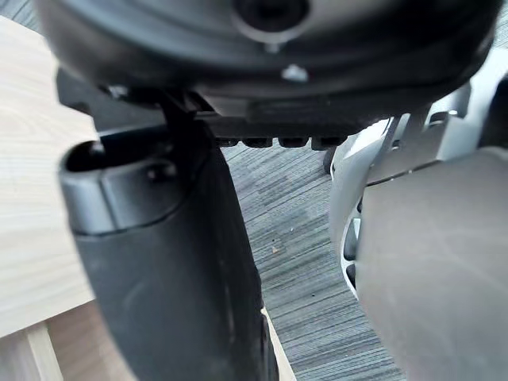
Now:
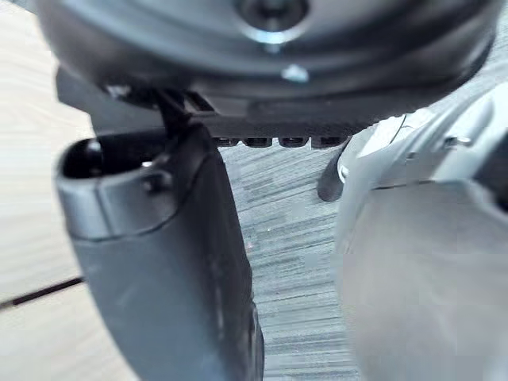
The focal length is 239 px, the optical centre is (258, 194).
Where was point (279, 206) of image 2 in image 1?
[297, 203]
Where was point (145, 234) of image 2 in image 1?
moved
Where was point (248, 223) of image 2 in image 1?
[269, 226]
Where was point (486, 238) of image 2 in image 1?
out of view
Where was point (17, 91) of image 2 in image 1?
[28, 107]
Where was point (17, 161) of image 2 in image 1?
[35, 174]
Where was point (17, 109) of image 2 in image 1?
[30, 124]
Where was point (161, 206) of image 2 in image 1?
moved
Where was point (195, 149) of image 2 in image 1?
on the gripper
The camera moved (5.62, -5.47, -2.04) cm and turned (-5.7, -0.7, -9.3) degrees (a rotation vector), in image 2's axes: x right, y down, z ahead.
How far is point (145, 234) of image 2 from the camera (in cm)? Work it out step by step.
In image 1: it moved, so can't triangulate
Depth by eye ≈ 4.3 cm
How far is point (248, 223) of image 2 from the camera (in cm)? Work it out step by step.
In image 1: (269, 226)
Lens distortion: small
With the camera's turn undone = (269, 226) rotated by (5.7, 0.7, 9.3) degrees = (268, 204)
Disparity in x = 268 - 248 = 20 px
Pixels from centre = 268 - 258 = 10 px
Depth = (focal length * move right - pixels from centre * move ahead) / disparity = (239 * 5.62 - 10 * (-2.04)) / 20 = (1343.18 - (-20.4)) / 20 = 1363.58 / 20 = 68.2 cm
